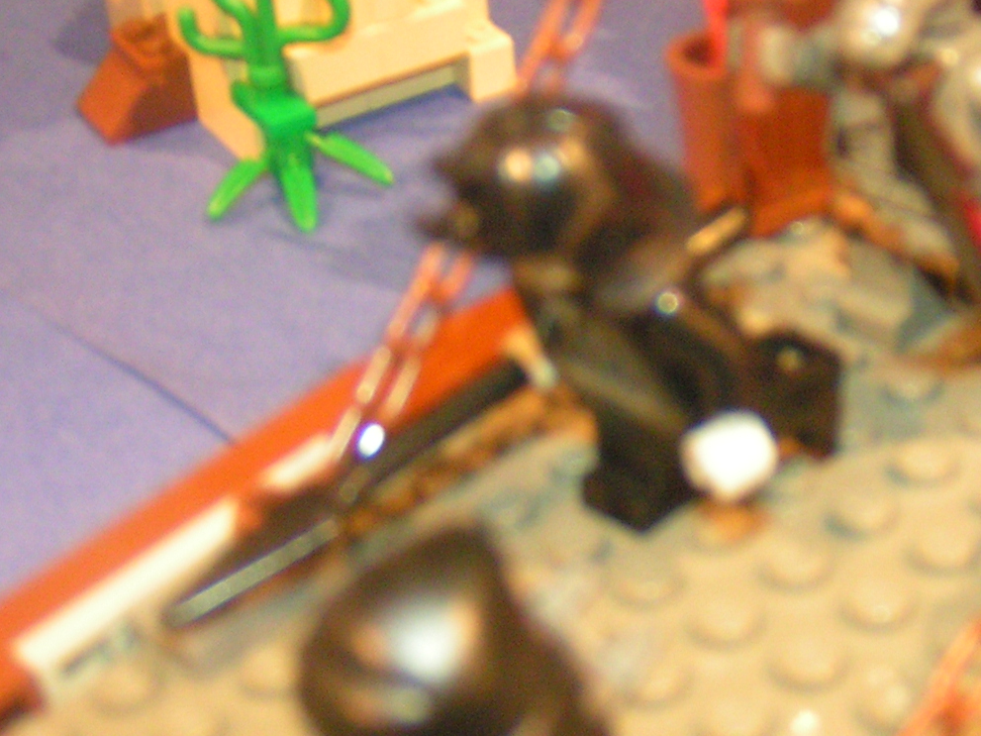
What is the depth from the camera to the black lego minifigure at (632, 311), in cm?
16.8
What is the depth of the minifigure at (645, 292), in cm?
16.8
